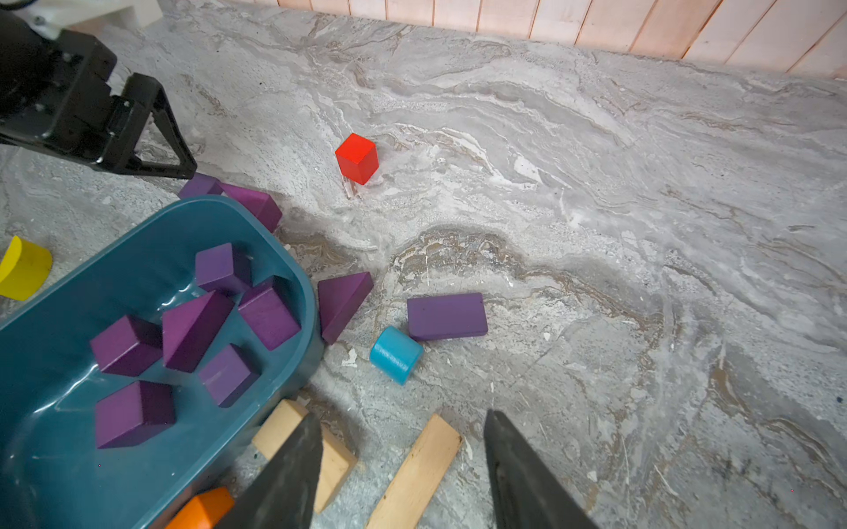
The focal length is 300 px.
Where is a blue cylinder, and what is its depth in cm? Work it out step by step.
Location: (395, 355)
Edges: (376, 342), (414, 367)
Size in pixels = √((414 − 376)² + (367 − 342)²) = 45 px
Real size ≈ 3.2 cm
Depth = focal length × real size ÷ size in pixels = 300 × 3.2 ÷ 45 = 21.3 cm
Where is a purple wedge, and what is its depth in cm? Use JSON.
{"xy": [340, 301], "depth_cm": 22.7}
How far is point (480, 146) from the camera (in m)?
0.325
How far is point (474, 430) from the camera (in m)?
0.209
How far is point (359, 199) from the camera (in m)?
0.305
